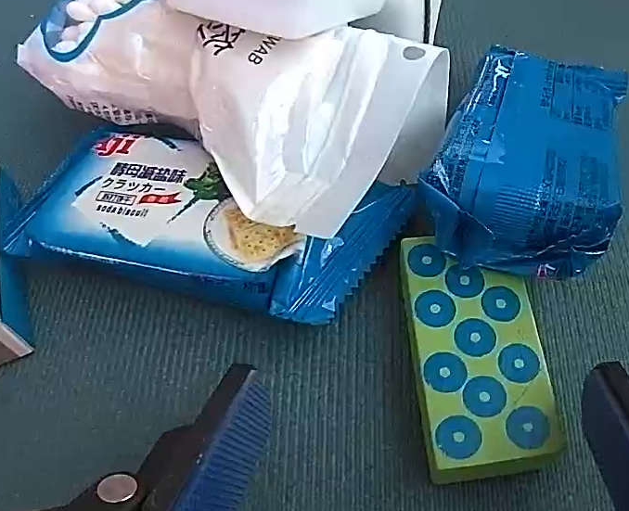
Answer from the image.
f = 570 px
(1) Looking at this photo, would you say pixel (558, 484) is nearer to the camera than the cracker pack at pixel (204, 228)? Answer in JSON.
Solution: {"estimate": true}
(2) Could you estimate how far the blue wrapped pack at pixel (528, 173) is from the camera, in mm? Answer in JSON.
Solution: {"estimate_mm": 127}
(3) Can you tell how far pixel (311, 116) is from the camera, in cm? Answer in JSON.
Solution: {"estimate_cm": 13.7}
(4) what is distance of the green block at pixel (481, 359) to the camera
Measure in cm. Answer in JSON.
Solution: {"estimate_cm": 12.4}
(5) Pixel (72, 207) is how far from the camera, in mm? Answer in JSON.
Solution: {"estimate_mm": 151}
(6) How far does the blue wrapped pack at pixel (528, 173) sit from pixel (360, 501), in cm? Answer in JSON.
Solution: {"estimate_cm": 8.6}
